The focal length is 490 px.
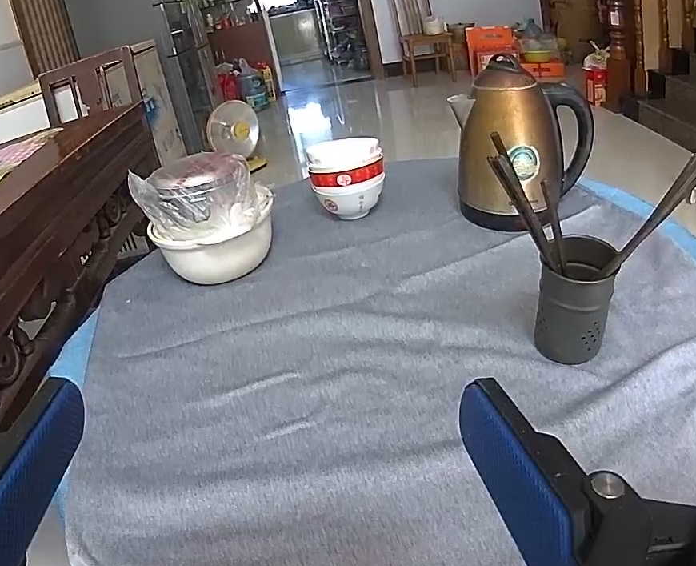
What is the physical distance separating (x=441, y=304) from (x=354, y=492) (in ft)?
0.835

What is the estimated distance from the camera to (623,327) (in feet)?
1.558

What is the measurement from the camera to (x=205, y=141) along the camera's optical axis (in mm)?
2958

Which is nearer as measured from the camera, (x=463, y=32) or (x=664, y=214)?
(x=664, y=214)

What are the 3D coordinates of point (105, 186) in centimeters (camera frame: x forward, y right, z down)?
(78.0, -42.5, -16.9)

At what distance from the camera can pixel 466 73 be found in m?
4.196

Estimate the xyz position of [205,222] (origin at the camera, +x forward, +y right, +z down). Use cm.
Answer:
(59.8, -17.9, -7.6)

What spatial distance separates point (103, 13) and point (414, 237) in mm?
2750

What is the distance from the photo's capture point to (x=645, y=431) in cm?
36.3

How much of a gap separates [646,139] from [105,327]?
2.939 metres

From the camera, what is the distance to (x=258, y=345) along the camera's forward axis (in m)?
0.539

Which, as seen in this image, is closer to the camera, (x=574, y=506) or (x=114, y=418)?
(x=574, y=506)

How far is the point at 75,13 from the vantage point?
2.330 m

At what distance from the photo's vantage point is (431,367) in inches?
18.83

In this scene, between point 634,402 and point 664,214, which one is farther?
point 634,402

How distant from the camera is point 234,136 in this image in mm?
2630

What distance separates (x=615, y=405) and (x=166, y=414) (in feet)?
1.408

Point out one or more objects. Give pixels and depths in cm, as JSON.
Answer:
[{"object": "dark holder", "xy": [574, 307], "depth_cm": 41.0}, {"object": "chopsticks", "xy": [536, 227], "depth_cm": 38.0}, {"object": "counter", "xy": [350, 419], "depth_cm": 43.8}]
